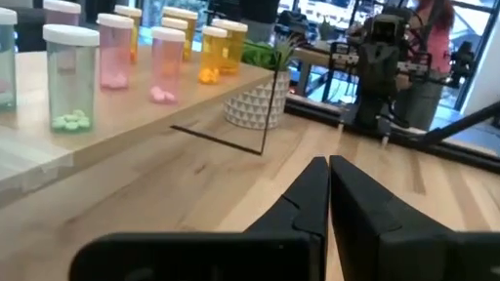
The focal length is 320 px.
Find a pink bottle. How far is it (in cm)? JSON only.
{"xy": [115, 24], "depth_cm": 25.9}
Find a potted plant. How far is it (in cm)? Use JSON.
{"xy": [246, 108], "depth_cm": 62.9}
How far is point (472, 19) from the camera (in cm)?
378.3
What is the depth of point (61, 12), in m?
0.27
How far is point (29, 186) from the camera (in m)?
0.15
